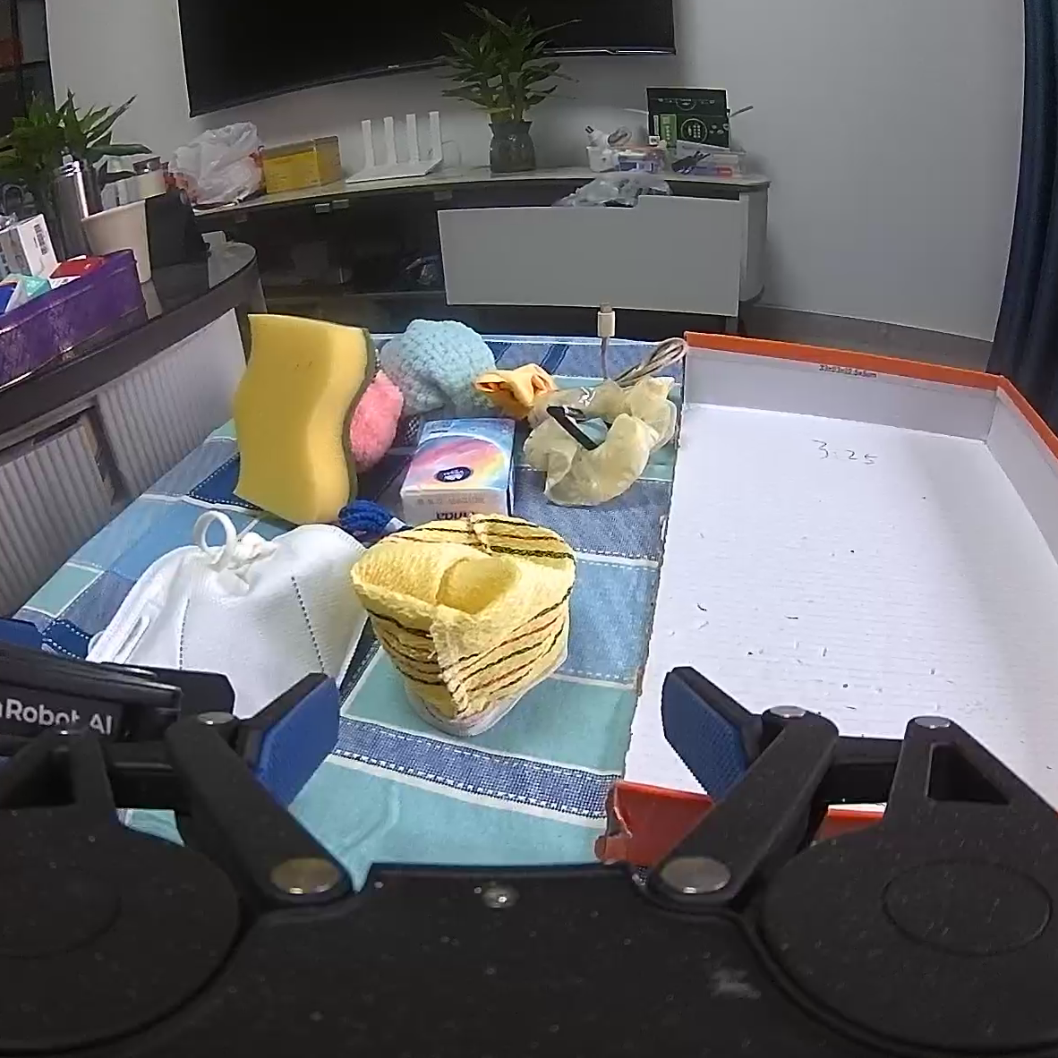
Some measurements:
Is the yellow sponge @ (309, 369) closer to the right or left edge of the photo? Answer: left
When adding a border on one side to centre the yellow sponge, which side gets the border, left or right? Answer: left
